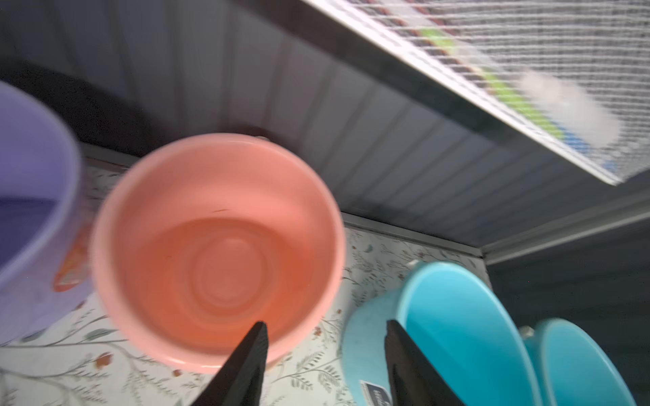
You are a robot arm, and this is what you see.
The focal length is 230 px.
Centering the tool tip on the purple bucket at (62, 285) calls for a sideways translation of 25.1cm to the left.
Measured along the approach axis, the fingertips are short of the purple bucket by 9.9cm.
